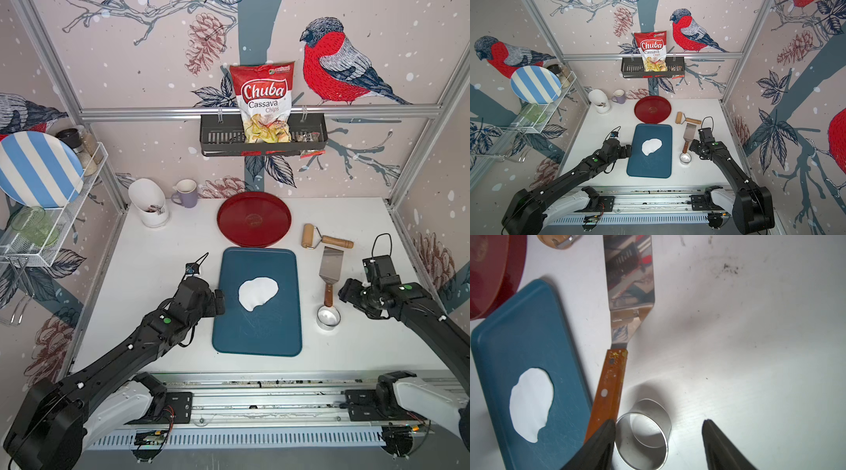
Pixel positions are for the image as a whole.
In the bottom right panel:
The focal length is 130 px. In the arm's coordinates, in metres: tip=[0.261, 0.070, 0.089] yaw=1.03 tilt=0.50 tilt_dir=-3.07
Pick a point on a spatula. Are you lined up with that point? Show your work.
Spatula: at (630, 285)
Spot straight below the gripper: (677, 388)
Offset right in the image ≈ -0.065 m
Offset up in the image ≈ 0.128 m
Image right, in the arm's axes = (cos(yaw), sin(yaw)) = (cos(1.03), sin(1.03)) = (0.515, 0.857)
Image up, in the arm's axes = (-sin(yaw), cos(yaw)) = (-0.857, 0.515)
Move = offset right × image right + offset up × image up = -0.065 × (0.515, 0.857) + 0.128 × (-0.857, 0.515) = (-0.143, 0.010) m
Goal = tip + move = (0.261, 0.070) + (-0.143, 0.010) = (0.118, 0.080) m
Distance to move = √((-0.143)² + 0.010²) = 0.143 m
Lined up (within 0.02 m)? 0.143 ≥ 0.02, so no
